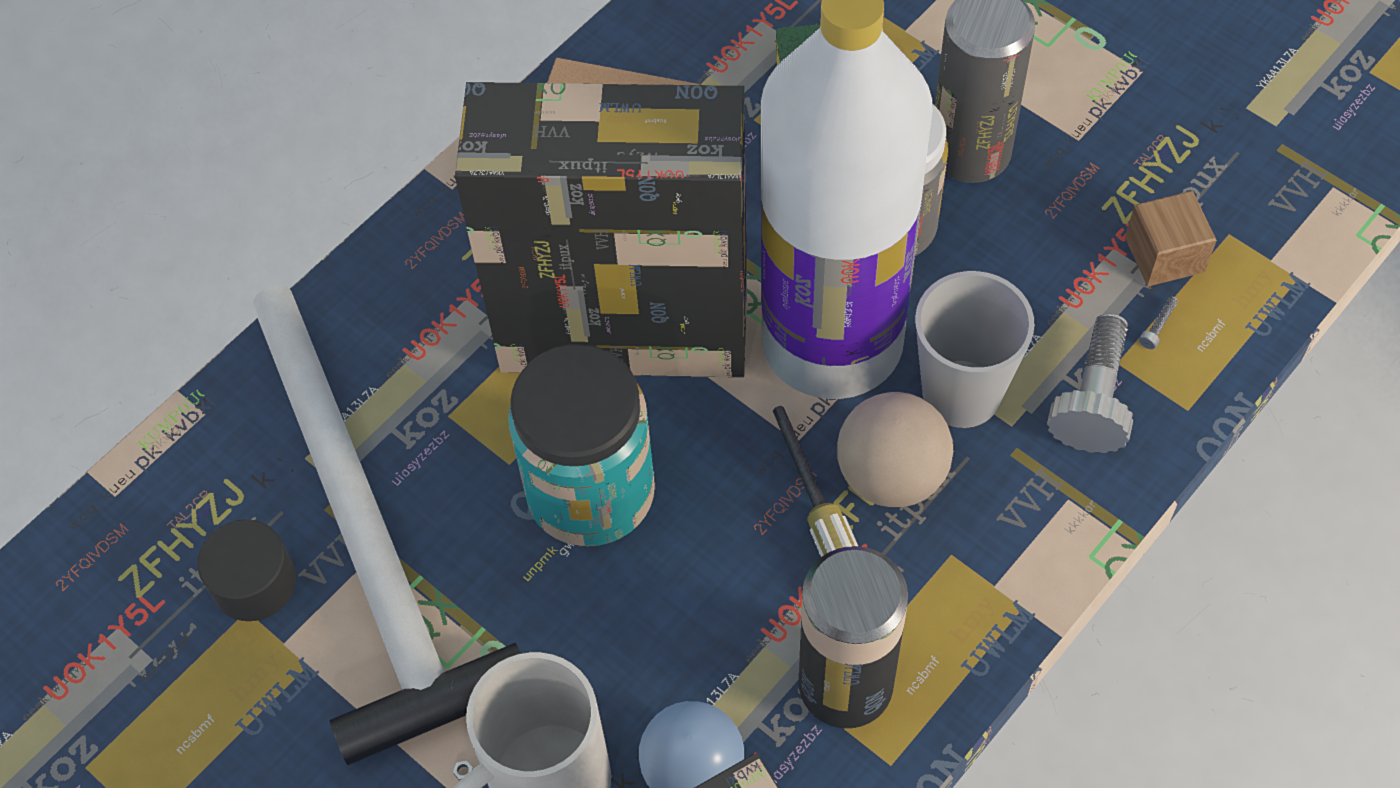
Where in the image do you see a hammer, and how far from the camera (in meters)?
(369, 555), 1.120 meters

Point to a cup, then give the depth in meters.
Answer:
[974,338], 1.176 meters

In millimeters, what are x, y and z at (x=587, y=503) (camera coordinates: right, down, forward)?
(-63, 61, 1091)

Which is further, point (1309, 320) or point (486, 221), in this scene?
point (1309, 320)

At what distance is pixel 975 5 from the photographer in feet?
3.818

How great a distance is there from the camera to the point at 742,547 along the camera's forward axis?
3.753 feet

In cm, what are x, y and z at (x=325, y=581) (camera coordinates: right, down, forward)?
(-21.8, 10.9, 114.1)

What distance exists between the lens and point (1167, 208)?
3.952ft

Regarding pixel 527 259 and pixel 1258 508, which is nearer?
pixel 527 259

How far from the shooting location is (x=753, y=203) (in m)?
1.261

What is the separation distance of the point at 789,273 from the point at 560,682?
0.843 ft

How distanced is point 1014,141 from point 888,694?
403 millimetres

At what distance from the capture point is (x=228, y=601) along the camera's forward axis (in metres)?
1.105

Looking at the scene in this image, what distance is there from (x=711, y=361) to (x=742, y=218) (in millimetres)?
137

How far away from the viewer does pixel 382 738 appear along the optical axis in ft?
3.516

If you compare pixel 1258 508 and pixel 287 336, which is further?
pixel 1258 508

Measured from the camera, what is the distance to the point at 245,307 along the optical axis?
6.590 ft

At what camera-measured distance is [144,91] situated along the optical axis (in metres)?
2.148

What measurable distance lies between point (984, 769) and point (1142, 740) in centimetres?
14.5
